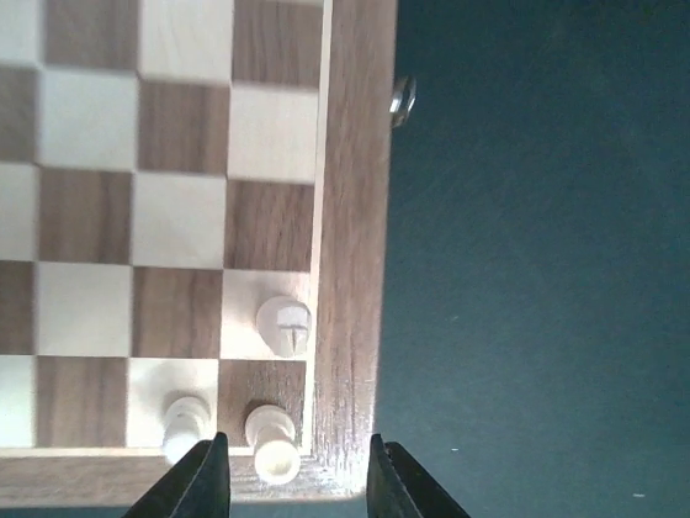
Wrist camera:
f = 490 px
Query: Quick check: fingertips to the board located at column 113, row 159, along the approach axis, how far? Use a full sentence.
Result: The approach depth from the fingertips to the board located at column 113, row 159 is about 8.7 centimetres.
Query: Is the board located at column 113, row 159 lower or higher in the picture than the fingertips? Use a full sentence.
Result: The board located at column 113, row 159 is higher in the picture.
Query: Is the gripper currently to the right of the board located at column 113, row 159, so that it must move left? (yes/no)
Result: Yes
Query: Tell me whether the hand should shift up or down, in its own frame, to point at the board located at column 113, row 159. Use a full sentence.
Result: To aim directly at the board located at column 113, row 159, the end effector must shift, in its own frame, up.
